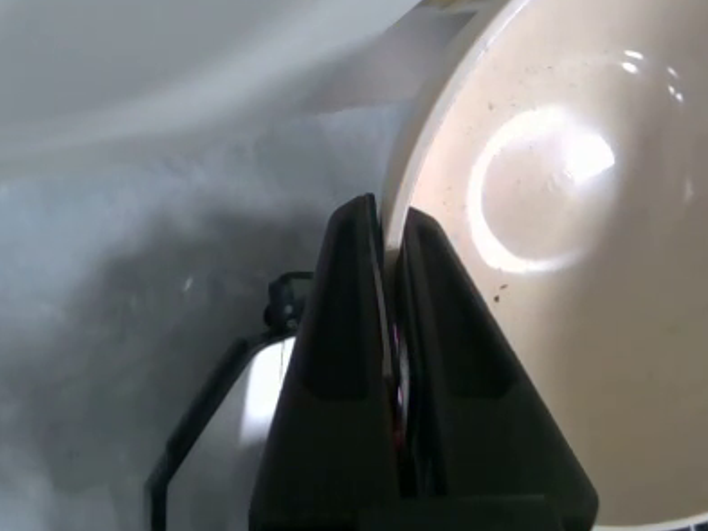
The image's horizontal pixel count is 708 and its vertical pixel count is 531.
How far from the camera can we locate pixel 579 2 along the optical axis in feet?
0.400

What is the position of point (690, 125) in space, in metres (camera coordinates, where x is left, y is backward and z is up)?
(-0.088, -0.153, 0.037)

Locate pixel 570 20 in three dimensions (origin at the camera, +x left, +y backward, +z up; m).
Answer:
(-0.047, -0.125, 0.053)

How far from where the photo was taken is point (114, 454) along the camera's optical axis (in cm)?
67.3

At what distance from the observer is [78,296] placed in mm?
628

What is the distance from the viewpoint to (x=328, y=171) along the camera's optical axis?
0.722 meters

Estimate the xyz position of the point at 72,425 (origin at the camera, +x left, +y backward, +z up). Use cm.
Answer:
(31.7, -64.9, -18.0)

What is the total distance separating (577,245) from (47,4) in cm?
20.7

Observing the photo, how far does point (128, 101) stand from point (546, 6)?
31.3cm

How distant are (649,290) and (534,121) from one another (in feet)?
0.200

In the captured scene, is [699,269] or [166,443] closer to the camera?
[699,269]

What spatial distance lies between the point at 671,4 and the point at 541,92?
0.109ft

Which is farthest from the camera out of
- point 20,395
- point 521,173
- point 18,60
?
point 20,395

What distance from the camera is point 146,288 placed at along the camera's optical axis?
0.655 meters

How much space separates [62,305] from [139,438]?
182 millimetres

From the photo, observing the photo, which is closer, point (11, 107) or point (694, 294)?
point (694, 294)

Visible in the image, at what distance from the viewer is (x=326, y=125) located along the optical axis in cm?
71.7

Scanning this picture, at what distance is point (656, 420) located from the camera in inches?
6.23

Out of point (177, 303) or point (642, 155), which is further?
point (177, 303)

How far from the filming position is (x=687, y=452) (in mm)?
154

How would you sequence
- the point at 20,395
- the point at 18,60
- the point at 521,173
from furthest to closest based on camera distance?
the point at 20,395 > the point at 18,60 > the point at 521,173

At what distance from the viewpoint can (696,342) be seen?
16.2 cm

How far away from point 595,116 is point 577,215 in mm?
28
